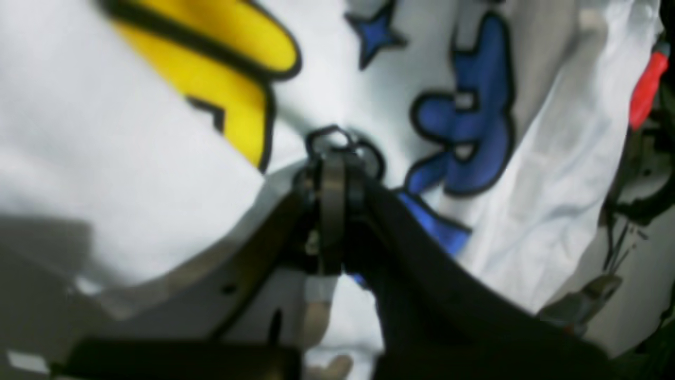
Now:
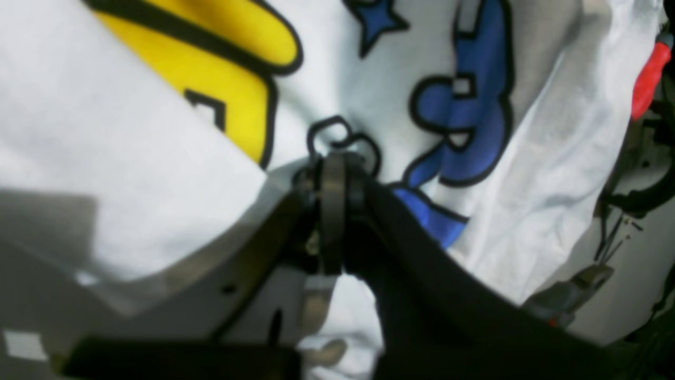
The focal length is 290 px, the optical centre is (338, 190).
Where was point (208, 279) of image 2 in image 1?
on the gripper
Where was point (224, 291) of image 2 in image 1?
on the gripper
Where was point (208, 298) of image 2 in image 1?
on the gripper
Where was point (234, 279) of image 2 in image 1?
on the gripper
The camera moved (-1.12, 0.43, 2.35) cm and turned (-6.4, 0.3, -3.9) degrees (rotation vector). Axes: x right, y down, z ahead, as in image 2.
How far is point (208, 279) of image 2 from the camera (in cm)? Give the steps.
Match in image 1: it moves with the camera, so can't triangulate
Depth by eye ≈ 6.1 cm
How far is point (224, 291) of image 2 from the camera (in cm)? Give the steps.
Match in image 1: it moves with the camera, so can't triangulate
Depth by eye ≈ 5.8 cm
